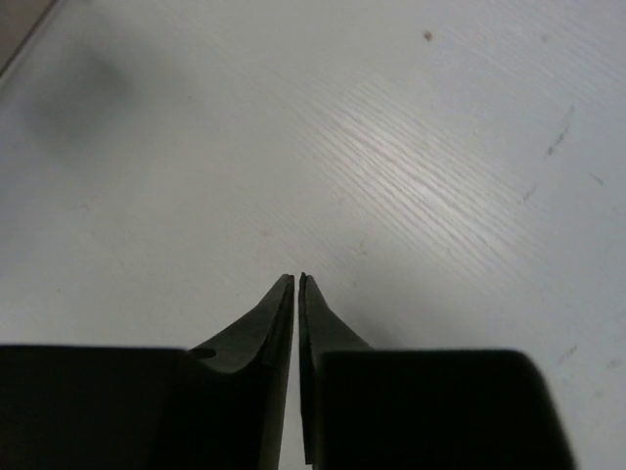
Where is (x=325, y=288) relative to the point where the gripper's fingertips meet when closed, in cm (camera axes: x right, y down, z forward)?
(1.5, 1.8, 12.9)

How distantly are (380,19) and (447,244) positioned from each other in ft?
0.547

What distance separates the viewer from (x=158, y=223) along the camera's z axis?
0.315 metres

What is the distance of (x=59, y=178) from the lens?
1.126 ft

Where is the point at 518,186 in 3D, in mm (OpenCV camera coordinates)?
(133, -35, 247)

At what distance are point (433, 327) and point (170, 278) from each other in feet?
0.678

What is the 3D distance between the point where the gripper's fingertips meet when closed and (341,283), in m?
0.130

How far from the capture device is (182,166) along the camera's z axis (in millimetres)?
311

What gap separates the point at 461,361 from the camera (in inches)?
1.29

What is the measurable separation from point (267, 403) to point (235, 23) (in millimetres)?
315

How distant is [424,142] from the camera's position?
0.263 metres

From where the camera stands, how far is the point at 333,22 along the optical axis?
0.280 meters

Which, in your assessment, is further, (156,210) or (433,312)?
(156,210)

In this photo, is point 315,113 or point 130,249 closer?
point 315,113

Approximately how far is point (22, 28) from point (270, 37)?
252 millimetres

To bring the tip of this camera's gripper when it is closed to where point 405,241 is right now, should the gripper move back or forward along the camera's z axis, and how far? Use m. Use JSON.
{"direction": "forward", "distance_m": 0.115}

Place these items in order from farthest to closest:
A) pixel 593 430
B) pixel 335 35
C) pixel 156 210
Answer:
pixel 156 210
pixel 335 35
pixel 593 430

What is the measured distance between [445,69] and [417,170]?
72mm

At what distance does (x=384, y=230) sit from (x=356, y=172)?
0.151 feet

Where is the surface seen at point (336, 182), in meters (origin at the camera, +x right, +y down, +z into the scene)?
(0.017, -0.042, 0.278)

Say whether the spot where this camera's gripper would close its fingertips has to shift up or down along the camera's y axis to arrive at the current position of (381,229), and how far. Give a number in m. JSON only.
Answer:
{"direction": "up", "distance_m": 0.024}

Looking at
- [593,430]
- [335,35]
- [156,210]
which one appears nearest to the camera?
[593,430]

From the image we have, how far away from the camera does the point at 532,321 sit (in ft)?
0.800

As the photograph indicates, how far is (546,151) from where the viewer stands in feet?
0.798

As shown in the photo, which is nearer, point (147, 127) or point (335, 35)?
point (335, 35)

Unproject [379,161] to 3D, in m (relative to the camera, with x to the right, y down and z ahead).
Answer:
(0.046, -0.056, 0.270)

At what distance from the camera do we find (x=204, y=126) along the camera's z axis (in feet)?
1.003
